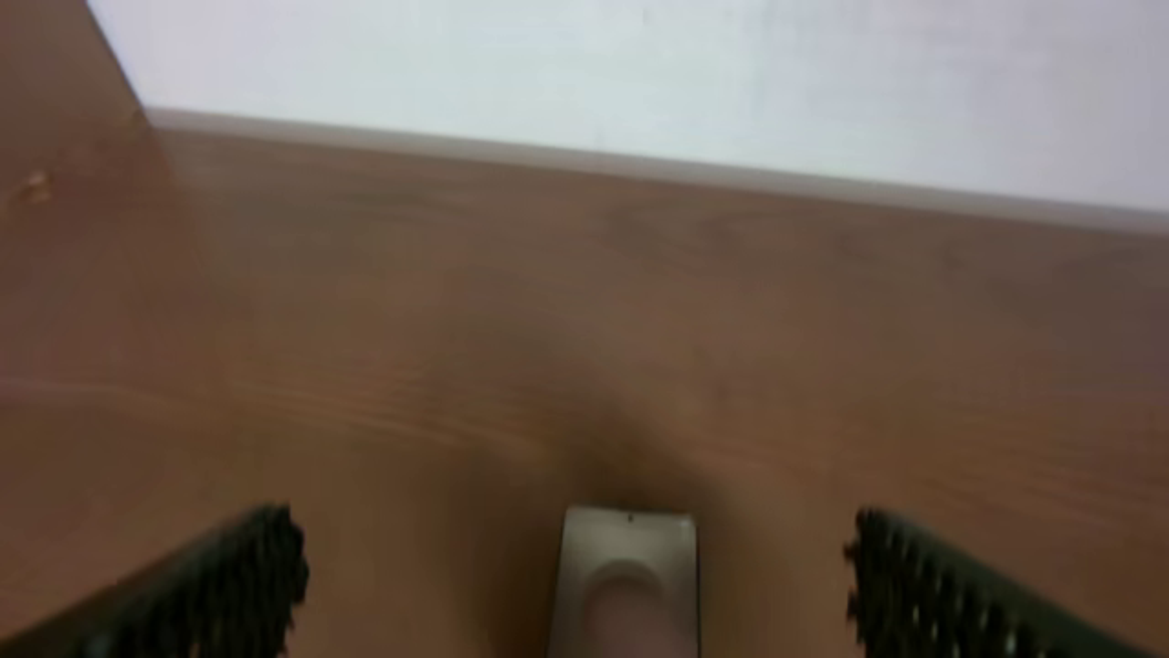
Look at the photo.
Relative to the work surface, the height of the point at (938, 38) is 14.9 centimetres.
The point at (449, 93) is 5.8 centimetres above the work surface.
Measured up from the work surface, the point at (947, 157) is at 4.6 centimetres.
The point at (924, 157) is 4.4 centimetres above the work surface.
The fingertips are 22.6 centimetres off the work surface.
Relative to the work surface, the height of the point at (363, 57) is 8.4 centimetres.
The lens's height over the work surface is 31.8 centimetres.
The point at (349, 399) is 0.0 centimetres above the work surface.
